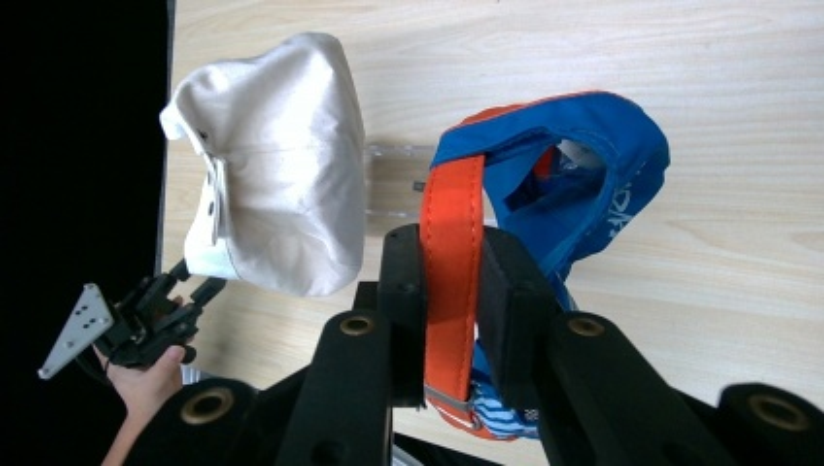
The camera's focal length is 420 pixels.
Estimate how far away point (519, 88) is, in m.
0.419
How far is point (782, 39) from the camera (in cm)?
33.5
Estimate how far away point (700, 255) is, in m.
0.359
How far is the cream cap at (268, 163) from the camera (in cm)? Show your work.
Actual span ≈ 16.8 cm
Opposite edges: (250, 59), (292, 292)
Apparent span = sqrt((292 - 250)^2 + (292 - 59)^2) = 237 px
Depth = focal length * actual span / apparent span = 420 * 16.8 / 237 = 29.8 cm
